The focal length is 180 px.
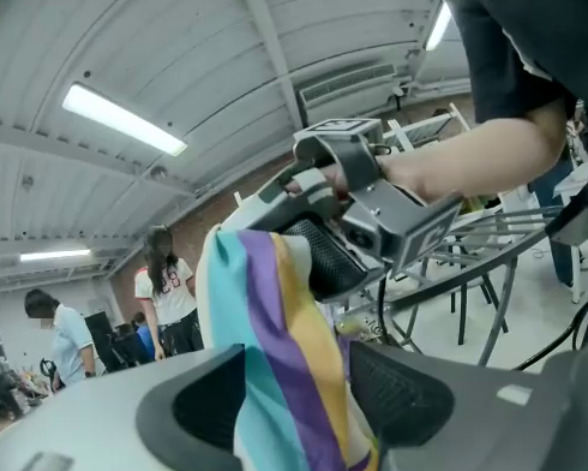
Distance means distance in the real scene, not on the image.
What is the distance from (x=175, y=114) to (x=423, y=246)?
93.02 inches

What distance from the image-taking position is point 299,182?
0.442 feet

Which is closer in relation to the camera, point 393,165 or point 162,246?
point 393,165

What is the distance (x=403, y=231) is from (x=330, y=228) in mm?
60

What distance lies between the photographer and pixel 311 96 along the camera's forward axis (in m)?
1.872

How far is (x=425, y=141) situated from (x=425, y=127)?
0.513 meters

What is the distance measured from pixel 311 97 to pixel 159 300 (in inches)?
97.04

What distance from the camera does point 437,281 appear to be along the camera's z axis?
240 mm

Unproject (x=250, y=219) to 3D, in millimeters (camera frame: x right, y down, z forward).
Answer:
(-32, -12, 132)

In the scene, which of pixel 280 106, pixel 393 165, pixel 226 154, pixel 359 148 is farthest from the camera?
pixel 226 154

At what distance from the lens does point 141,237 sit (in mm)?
3303

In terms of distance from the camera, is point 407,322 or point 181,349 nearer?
point 181,349

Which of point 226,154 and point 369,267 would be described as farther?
point 226,154

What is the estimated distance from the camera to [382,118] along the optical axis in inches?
94.85

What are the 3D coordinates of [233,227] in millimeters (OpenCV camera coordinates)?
(-45, -6, 133)

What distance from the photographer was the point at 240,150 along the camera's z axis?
269.3 cm

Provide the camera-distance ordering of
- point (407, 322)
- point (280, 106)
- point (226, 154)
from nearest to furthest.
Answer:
point (407, 322) < point (280, 106) < point (226, 154)

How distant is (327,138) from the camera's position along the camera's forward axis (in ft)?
0.439

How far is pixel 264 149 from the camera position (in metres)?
2.811

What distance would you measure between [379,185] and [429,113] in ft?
11.834

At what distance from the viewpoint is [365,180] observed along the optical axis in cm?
11.9

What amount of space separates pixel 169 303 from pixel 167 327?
0.577 ft

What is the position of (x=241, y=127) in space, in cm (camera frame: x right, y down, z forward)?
(-69.8, -145.3, 225.1)
